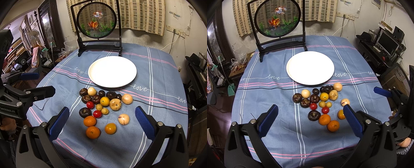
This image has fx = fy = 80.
1. When you look at this picture and think about how far things are from the camera, which would you say is nearer, the white plate @ (289, 67) or the spot at (350, 98)?
The spot at (350, 98)
2. quick q: the spot at (359, 39) under 300 cm from the cam? (Y/N)
Y
3. Compute the norm of the vector from the white plate @ (289, 67) to the black framed round goldfish screen @ (277, 18).
33.8 cm
4. Looking at this photo, what's the depth of the spot at (255, 107)?
29.9 cm
5. Range to the black framed round goldfish screen @ (277, 18)?
34.1 cm
6. How far away does the spot at (319, 77) sit from the point where this was shot?
40.2 cm
